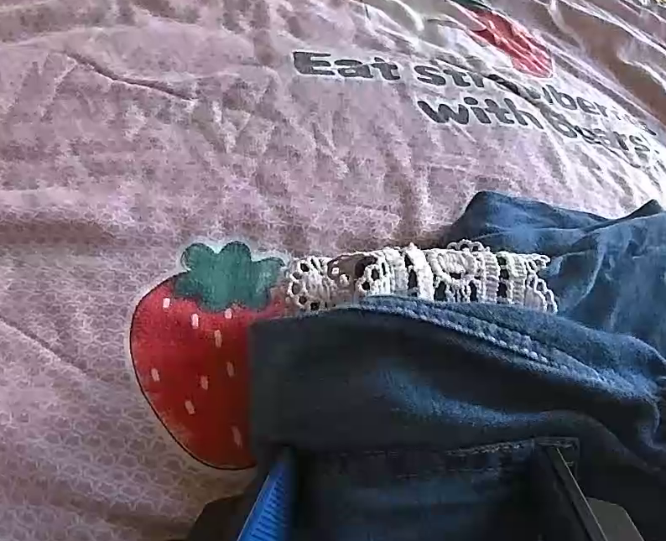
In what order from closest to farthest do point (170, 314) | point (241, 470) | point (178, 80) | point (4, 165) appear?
point (241, 470), point (170, 314), point (4, 165), point (178, 80)

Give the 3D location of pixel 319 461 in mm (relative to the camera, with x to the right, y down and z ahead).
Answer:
(-4, 40, 104)

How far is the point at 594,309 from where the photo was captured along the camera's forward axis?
0.496ft

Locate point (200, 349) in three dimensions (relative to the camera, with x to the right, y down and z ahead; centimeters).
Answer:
(-3.9, 2.2, 14.4)

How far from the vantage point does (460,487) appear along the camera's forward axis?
9.6 cm

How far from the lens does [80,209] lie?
0.165m

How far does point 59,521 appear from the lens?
0.341ft

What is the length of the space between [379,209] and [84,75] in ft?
0.491

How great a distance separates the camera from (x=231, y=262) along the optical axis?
0.166 m

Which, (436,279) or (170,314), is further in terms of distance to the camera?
(170,314)

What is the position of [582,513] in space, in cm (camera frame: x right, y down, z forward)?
(4.4, 4.3, 7.7)

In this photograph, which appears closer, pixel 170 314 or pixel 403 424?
pixel 403 424

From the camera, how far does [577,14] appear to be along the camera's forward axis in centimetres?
38.2

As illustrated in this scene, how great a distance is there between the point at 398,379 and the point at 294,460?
0.095 ft

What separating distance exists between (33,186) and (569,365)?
0.185m

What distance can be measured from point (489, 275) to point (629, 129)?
0.800 feet

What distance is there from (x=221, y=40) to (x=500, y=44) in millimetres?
188

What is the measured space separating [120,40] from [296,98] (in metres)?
0.098

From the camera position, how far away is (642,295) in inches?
6.34

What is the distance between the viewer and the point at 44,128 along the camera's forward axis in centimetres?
18.4

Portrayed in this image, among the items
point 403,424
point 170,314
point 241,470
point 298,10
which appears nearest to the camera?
point 403,424

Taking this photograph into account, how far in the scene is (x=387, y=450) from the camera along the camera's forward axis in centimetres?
9.9

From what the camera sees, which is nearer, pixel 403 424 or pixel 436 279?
pixel 403 424
